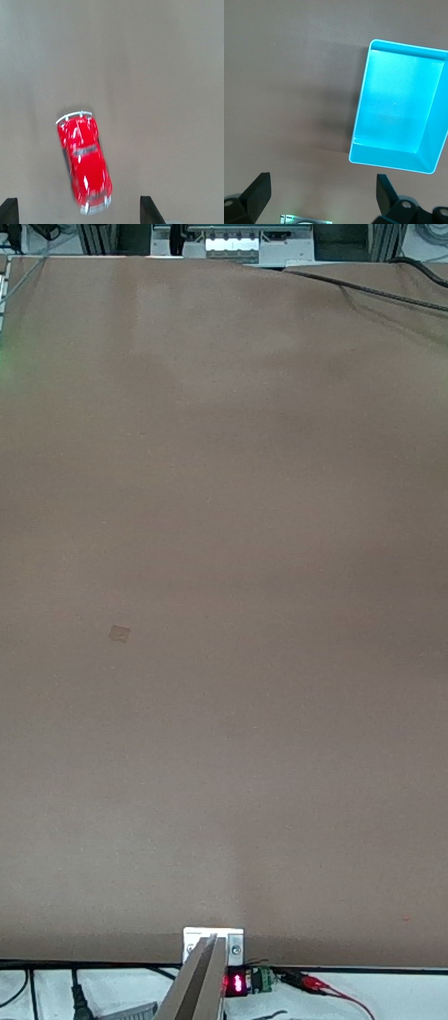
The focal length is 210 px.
- How far would my fingertips travel in a straight line to get to the toy at pixel 83,162, in metres?
- I estimate 0.064 metres.
